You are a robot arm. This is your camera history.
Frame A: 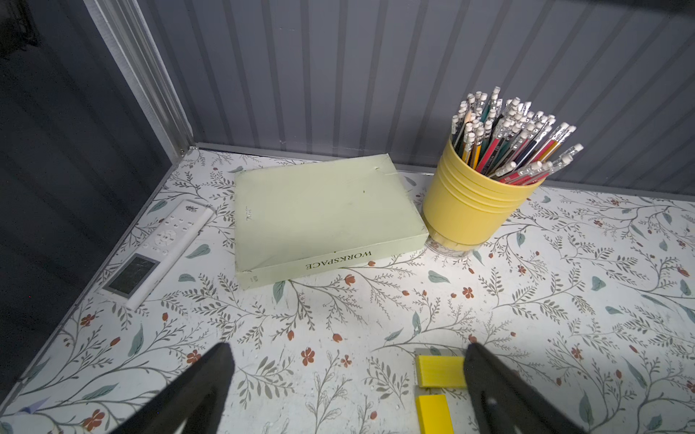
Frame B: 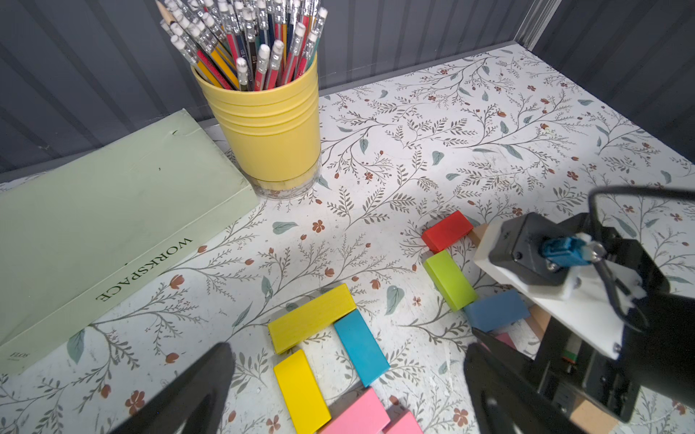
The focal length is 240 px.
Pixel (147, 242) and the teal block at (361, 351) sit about 24.7 cm from each other.
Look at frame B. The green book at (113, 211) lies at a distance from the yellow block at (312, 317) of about 25.1 cm.
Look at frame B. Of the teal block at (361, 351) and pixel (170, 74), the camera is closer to the teal block at (361, 351).
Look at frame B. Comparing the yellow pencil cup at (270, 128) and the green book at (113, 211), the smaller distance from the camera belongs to the yellow pencil cup.
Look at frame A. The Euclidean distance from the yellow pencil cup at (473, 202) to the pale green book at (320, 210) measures 20.7 cm.
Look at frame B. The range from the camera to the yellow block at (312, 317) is 25.2 cm.
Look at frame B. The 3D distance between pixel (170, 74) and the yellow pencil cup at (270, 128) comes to 27.2 cm.
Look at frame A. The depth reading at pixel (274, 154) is 51.4 cm.
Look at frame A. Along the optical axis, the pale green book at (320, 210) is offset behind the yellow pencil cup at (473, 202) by 7.6 cm.
